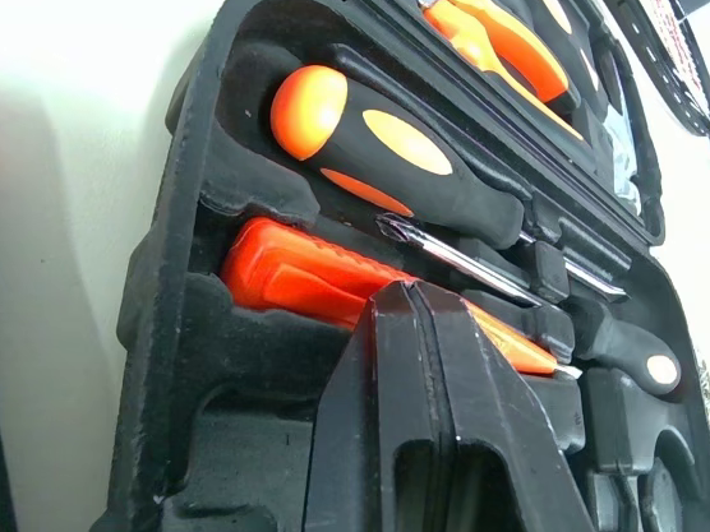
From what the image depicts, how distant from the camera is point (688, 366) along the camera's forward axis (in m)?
0.206

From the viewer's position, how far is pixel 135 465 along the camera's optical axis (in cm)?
6.8

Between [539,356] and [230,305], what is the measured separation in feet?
0.307

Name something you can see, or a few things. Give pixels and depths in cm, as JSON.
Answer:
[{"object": "seated screwdriver", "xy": [393, 156], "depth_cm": 11.6}, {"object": "slim orange tester screwdriver", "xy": [344, 285], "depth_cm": 10.4}]

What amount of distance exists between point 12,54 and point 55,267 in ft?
0.136

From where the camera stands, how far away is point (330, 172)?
11.5 cm

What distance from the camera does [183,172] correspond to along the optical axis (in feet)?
0.265

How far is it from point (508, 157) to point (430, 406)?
0.108 metres

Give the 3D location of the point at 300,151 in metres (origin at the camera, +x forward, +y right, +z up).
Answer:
(0.110, -0.012, 0.025)

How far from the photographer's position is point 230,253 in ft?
0.323

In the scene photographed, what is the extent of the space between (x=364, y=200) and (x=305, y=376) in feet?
0.169

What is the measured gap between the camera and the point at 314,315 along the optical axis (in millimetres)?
101

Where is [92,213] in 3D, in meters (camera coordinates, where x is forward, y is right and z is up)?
(0.097, -0.050, 0.010)

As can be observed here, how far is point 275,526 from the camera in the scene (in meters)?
0.084

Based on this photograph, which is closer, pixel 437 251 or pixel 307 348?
pixel 307 348

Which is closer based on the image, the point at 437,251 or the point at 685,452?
the point at 437,251

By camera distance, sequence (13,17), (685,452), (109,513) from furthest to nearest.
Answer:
(685,452)
(13,17)
(109,513)

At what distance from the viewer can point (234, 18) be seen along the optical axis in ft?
0.316
